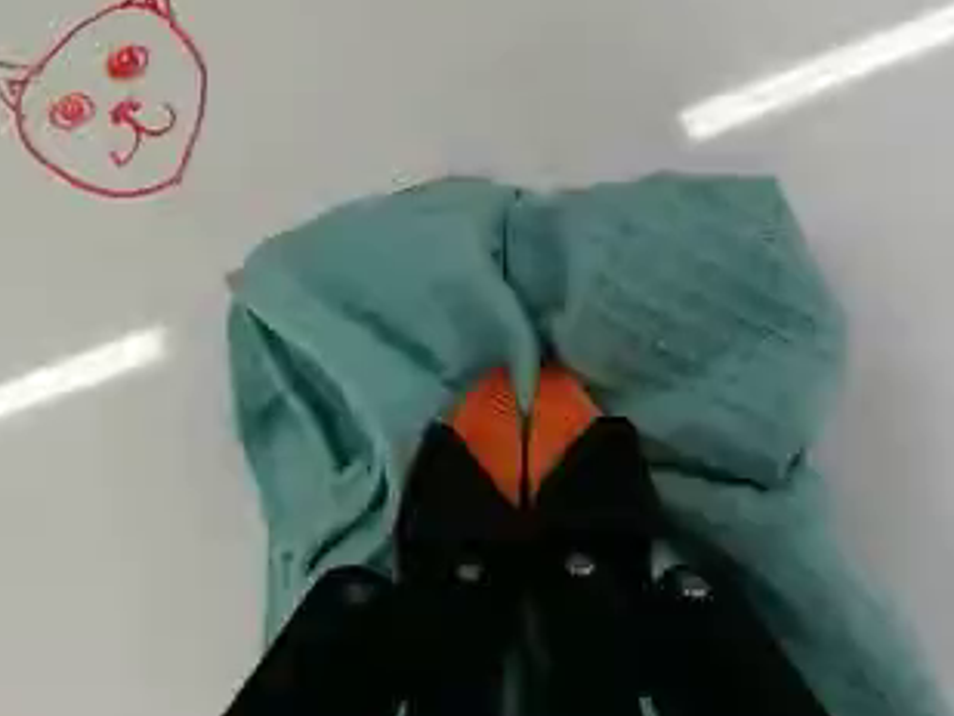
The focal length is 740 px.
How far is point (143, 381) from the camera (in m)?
0.241
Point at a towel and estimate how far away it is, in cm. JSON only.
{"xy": [696, 313], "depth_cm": 17.3}
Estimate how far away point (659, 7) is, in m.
0.252
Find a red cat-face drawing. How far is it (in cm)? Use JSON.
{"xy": [112, 87], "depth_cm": 27.4}
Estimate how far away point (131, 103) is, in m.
0.271
